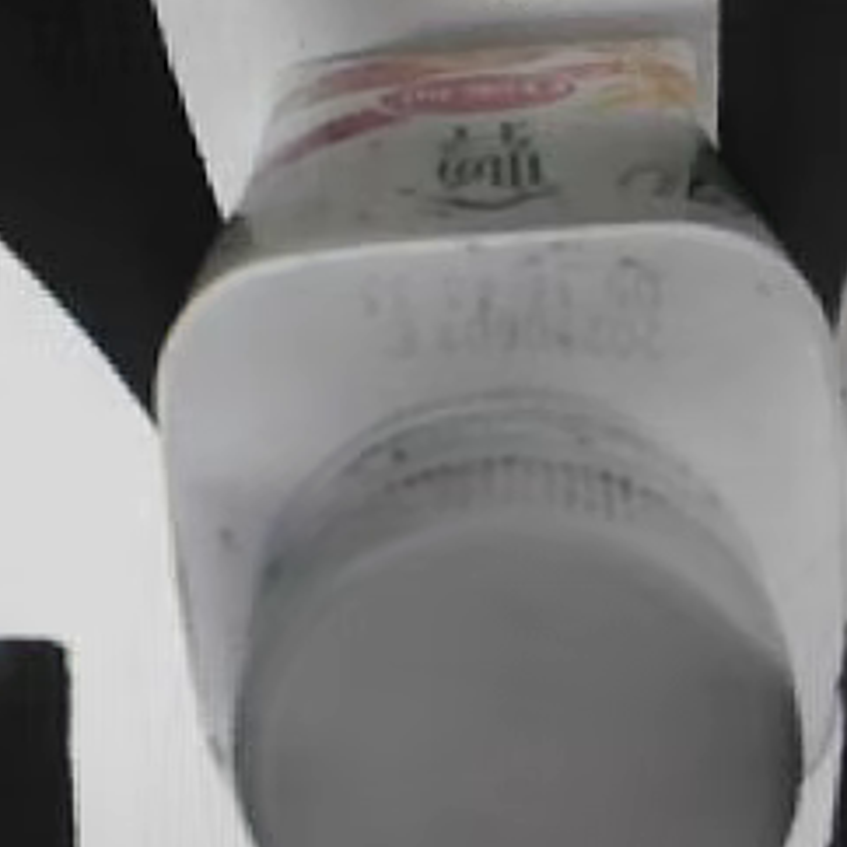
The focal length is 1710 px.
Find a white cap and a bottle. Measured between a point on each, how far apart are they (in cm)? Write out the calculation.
White cap: pixel (516, 754), depth: about 11.3 cm
Bottle: pixel (509, 428), depth: about 12.2 cm
Difference in the image plane: about 2.1 cm
Depth difference = 12.2 - 11.3 = 0.9 cm
Straight-line distance = sqrt(difference in the image plane^2 + depth difference^2) = sqrt(2.1^2 + 0.9^2) = 2.3 cm
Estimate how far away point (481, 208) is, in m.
0.141
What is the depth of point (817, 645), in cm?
14.4
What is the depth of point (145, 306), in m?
0.146
